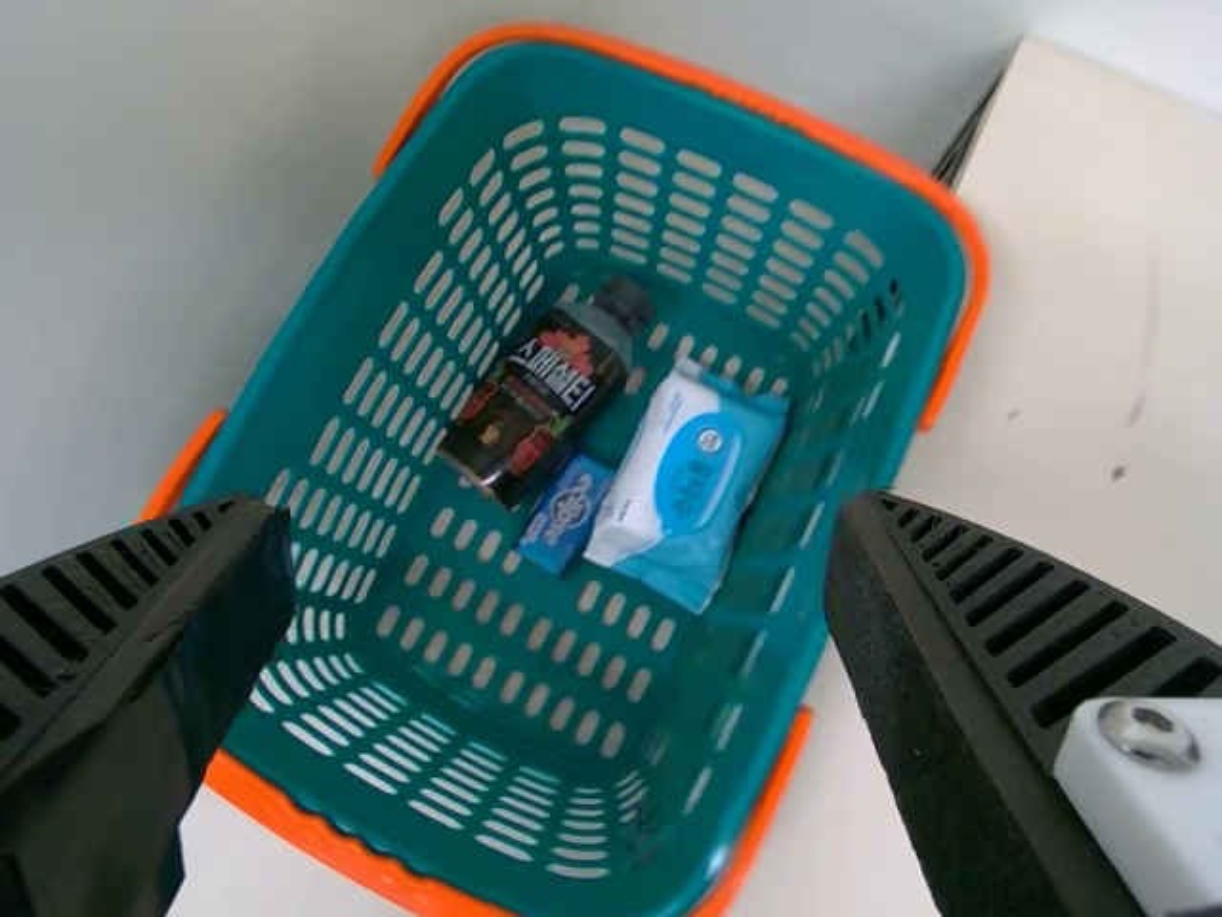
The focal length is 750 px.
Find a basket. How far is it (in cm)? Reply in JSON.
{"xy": [493, 736], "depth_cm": 45.8}
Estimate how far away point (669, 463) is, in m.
0.459
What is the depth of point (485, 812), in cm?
35.1
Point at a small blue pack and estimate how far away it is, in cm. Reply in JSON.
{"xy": [554, 539], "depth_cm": 47.3}
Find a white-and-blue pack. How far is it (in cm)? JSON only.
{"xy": [707, 438], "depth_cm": 46.4}
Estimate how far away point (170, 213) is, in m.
0.358
